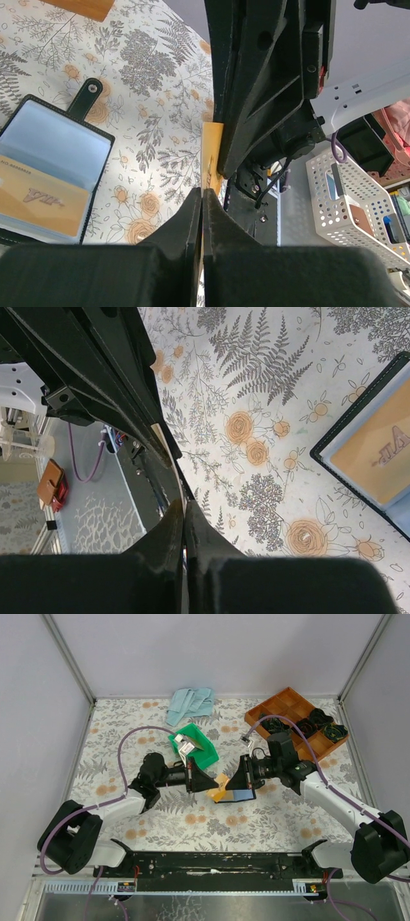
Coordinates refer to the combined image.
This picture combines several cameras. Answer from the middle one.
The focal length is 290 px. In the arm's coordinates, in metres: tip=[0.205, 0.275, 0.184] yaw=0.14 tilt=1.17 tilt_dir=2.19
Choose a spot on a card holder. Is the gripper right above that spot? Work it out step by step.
Card holder: pixel (327, 448)
Spot straight below the gripper: (327, 497)
Error right in the picture ≈ 0.011 m
Error up in the picture ≈ 0.044 m
Picture right, in the arm's axes = (cos(yaw), sin(yaw)) = (cos(0.14), sin(0.14)) = (0.990, 0.140)
Picture up, in the arm's axes = (-sin(yaw), cos(yaw)) = (-0.140, 0.990)
Move = error right · picture right + error up · picture up = 0.011 · (0.990, 0.140) + 0.044 · (-0.140, 0.990) = (0.005, 0.045) m
Target = tip + move = (0.205, 0.275) + (0.005, 0.045) = (0.210, 0.320) m
Length of the move = √(0.005² + 0.045²) = 0.045 m
Lined up (within 0.02 m)? 0.045 ≥ 0.02, so no
